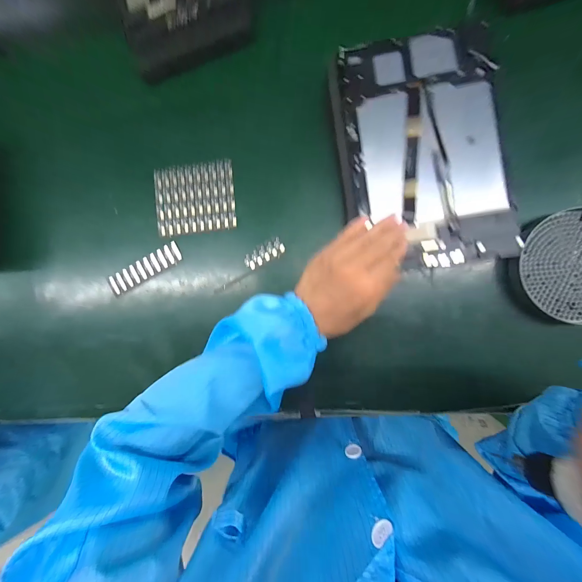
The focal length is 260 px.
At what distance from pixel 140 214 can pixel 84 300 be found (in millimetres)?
129

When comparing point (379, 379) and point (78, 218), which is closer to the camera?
point (379, 379)

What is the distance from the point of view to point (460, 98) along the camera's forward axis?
26.5cm

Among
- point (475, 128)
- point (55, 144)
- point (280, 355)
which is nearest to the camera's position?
point (280, 355)

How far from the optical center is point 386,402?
0.947 feet

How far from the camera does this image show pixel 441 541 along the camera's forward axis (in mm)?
204

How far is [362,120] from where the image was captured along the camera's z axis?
276 millimetres

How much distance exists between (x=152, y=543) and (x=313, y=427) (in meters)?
0.22

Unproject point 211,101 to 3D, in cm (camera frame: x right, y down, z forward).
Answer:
(-9.8, -23.2, 32.2)

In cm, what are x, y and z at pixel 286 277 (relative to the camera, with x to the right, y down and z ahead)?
(-0.5, -1.6, 30.6)

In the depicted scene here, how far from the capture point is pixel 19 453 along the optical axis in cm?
44.2

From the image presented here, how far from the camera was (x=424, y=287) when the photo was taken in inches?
11.48

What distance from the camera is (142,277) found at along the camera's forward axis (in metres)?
0.32

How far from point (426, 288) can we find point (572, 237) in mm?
144

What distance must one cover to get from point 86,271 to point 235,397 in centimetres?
25.8

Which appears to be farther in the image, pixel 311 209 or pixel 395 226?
pixel 311 209

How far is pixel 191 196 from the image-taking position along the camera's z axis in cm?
32.1

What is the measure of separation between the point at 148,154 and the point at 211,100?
10.2 centimetres

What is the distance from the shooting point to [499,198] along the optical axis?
261 millimetres

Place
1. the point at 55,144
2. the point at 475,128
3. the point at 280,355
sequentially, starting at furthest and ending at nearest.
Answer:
1. the point at 55,144
2. the point at 475,128
3. the point at 280,355

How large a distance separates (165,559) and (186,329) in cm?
19.9

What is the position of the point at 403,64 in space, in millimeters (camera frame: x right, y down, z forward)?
(116, -234, 272)
